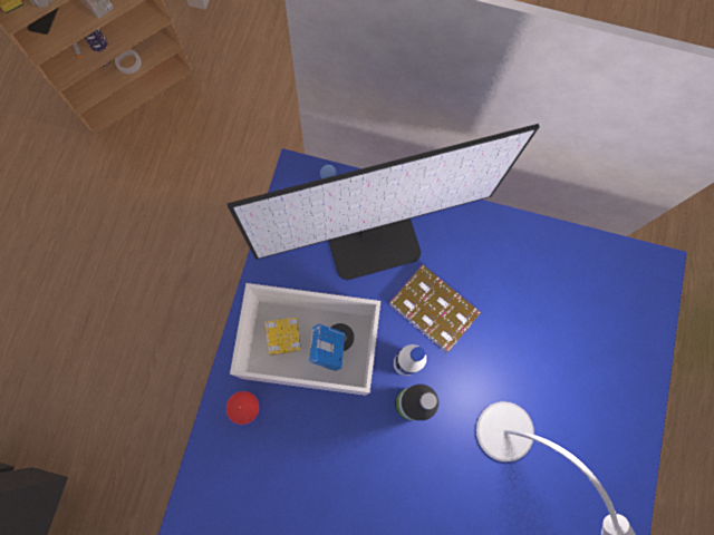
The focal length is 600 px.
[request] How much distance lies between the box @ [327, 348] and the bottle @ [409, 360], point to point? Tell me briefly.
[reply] My estimate is 0.21 m.
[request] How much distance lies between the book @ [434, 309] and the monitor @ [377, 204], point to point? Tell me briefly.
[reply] My estimate is 0.34 m.
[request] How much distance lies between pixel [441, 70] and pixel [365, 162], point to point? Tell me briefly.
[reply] My estimate is 0.62 m.
